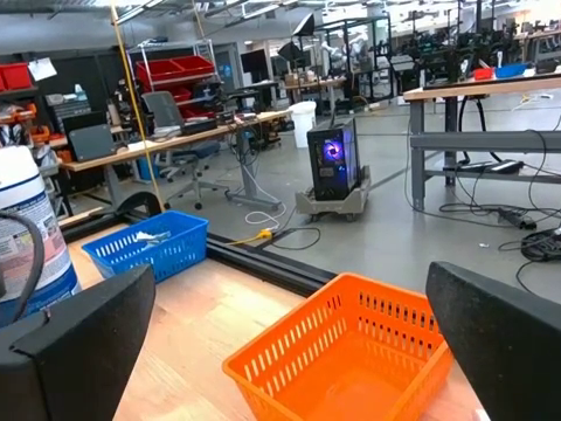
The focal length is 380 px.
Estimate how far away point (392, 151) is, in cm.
369.6
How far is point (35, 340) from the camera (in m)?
0.062
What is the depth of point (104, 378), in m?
0.080
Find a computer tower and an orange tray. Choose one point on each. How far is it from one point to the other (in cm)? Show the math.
Computer tower: at (333, 140), depth ~ 237.6 cm
Orange tray: at (348, 361), depth ~ 32.0 cm
Gap across the image ~ 71.3 cm
Depth gap = 237.6 - 32.0 = 205.6 cm
Distance = sqrt(gap across the image**2 + depth gap**2) = sqrt(71.3**2 + 205.6**2) = 217.6 cm
